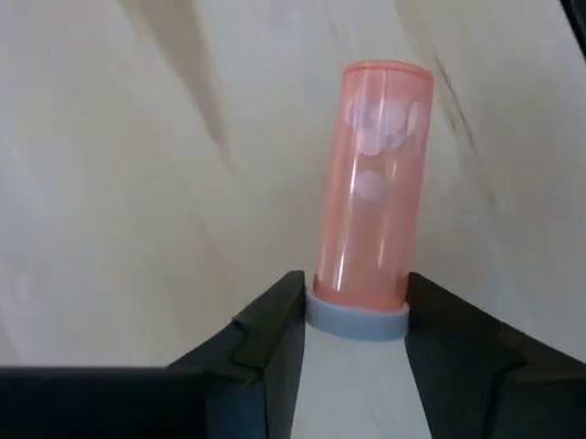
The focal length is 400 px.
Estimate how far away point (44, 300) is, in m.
0.132
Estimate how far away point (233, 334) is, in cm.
6.9
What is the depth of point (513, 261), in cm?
13.5
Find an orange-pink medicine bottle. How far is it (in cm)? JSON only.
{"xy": [358, 306], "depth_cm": 8.9}
